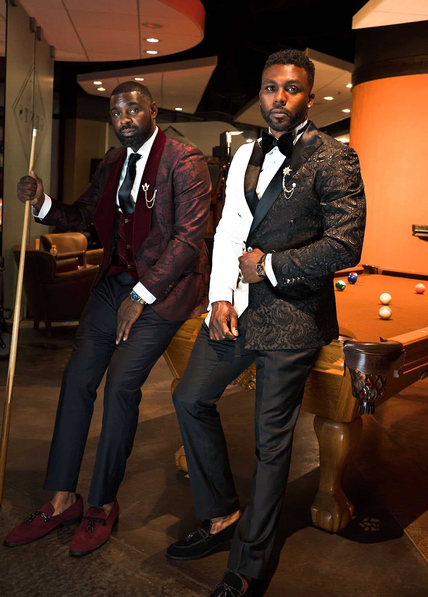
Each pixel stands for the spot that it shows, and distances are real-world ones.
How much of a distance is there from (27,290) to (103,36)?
3.09m

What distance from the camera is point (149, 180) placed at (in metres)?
2.37

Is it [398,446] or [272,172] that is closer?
[272,172]

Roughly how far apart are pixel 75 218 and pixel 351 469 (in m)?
1.87

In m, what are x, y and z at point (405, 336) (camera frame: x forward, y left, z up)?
(2.29, -0.73, -0.14)

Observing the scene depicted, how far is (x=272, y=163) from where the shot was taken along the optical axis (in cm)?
209

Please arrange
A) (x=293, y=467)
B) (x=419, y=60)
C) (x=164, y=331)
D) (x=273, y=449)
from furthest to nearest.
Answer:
(x=419, y=60) > (x=293, y=467) > (x=164, y=331) > (x=273, y=449)

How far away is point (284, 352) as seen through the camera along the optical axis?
1984 mm

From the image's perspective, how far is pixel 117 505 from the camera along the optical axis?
242 centimetres

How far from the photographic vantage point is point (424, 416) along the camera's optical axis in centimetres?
406

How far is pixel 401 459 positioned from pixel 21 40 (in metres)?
5.64

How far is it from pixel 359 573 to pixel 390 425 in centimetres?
182

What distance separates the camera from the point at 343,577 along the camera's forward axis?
211cm

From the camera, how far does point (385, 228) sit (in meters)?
7.20

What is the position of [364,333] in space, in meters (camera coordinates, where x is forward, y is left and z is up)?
(2.49, -0.62, -0.15)

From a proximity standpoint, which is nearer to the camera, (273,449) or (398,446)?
(273,449)

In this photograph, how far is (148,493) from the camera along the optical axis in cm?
272

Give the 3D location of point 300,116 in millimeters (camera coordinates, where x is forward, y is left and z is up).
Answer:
(2014, -290, 609)

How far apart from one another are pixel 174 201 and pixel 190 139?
11870 mm

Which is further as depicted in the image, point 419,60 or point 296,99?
point 419,60

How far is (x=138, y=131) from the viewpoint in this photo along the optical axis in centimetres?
237

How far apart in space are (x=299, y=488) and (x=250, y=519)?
960 millimetres

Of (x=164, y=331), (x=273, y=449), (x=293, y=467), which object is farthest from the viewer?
(x=293, y=467)
